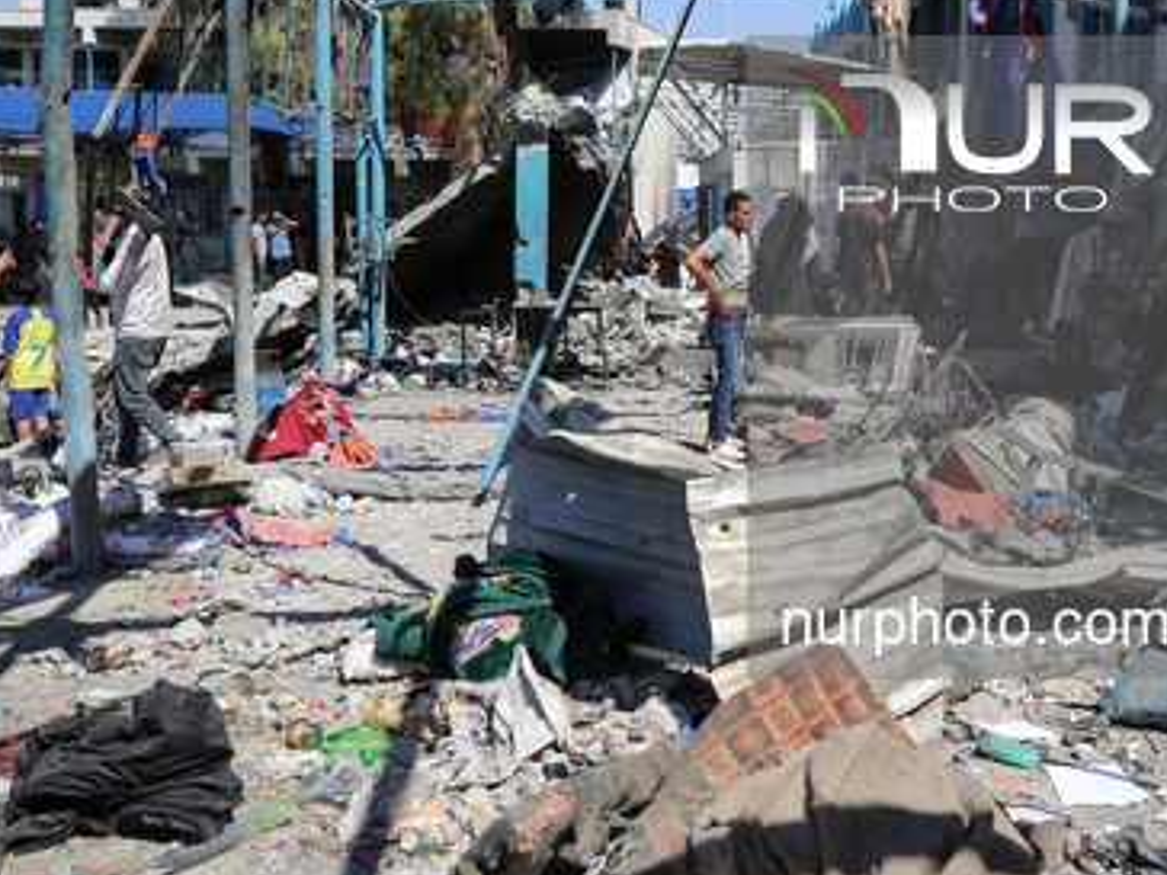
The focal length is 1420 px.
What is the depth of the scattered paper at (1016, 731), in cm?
477.3
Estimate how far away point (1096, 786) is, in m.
4.316
